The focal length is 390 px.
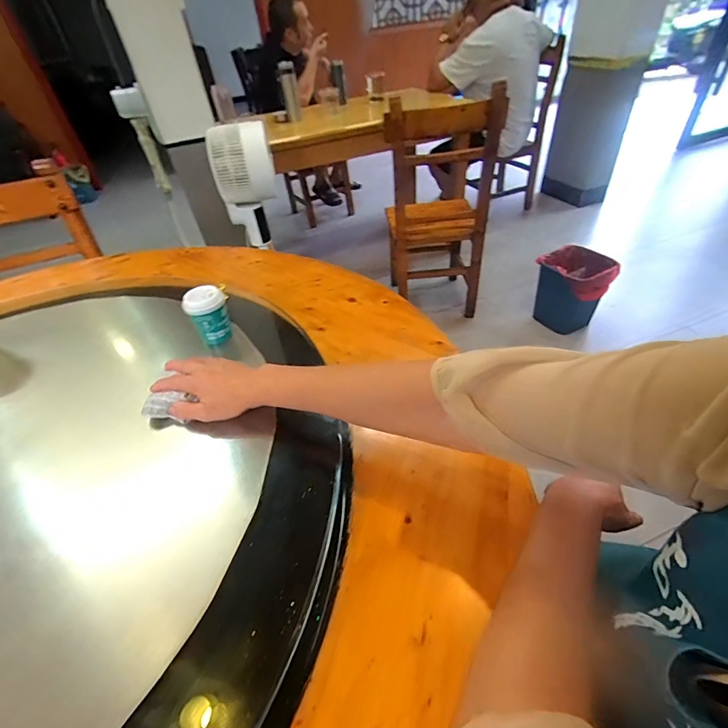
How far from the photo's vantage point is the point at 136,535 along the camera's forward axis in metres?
2.065

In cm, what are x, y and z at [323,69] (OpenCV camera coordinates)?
(-23.8, -173.3, 227.5)

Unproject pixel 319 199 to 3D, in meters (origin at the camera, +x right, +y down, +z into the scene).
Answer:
(-0.292, -1.075, 2.533)

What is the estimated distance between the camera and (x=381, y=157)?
2.465 metres

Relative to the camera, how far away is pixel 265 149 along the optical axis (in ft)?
4.259

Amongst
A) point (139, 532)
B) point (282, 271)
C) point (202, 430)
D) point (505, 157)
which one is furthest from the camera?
point (505, 157)

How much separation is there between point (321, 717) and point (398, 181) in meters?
1.508

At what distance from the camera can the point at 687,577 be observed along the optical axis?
0.251m

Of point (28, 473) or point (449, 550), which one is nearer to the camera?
point (449, 550)

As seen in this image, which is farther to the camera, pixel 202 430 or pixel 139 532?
pixel 139 532

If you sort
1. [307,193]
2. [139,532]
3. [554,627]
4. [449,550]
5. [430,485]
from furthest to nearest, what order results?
1. [307,193]
2. [139,532]
3. [430,485]
4. [449,550]
5. [554,627]

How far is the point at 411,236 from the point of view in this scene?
158.5 cm

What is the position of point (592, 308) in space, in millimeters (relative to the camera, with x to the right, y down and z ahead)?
(900, -218, 1522)

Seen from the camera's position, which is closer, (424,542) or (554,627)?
(554,627)

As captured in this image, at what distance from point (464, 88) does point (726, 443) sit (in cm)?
259.0

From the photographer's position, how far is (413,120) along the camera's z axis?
1186mm

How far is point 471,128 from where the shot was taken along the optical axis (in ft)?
4.215

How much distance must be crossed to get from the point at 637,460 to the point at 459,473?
0.227 m

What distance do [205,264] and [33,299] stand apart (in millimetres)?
334

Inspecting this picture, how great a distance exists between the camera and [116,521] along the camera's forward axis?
2.173 metres

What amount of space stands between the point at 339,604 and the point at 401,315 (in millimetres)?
451

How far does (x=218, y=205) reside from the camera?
1653mm

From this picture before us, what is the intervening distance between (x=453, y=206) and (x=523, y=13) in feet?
3.729
